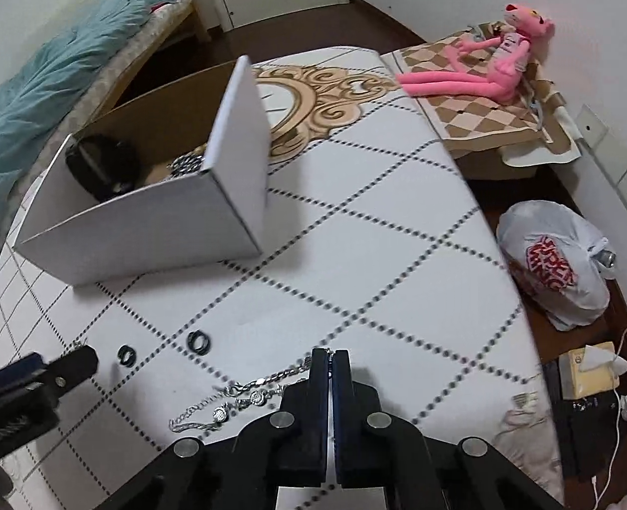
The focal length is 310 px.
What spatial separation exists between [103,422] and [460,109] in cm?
72.9

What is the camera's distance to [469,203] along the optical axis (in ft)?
0.55

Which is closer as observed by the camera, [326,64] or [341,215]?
[341,215]

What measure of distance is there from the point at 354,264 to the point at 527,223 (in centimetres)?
53.4

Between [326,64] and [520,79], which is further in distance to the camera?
[520,79]

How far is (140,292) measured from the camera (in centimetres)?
18.0

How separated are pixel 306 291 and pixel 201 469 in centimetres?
10.7

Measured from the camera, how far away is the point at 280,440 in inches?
2.75

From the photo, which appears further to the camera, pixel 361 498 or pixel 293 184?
pixel 293 184

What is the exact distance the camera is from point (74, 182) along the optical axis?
20.2 centimetres

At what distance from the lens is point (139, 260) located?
0.17m

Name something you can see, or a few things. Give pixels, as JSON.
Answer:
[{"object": "silver chain", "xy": [237, 397]}]

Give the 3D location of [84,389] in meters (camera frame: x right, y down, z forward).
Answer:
(-0.159, 0.087, 0.152)

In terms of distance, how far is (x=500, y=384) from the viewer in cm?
11.5

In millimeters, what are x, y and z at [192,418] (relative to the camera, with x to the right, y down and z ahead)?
(-64, 83, 134)

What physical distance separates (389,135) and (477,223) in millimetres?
92

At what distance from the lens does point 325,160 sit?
0.20 m

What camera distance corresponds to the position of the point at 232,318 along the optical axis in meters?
0.16
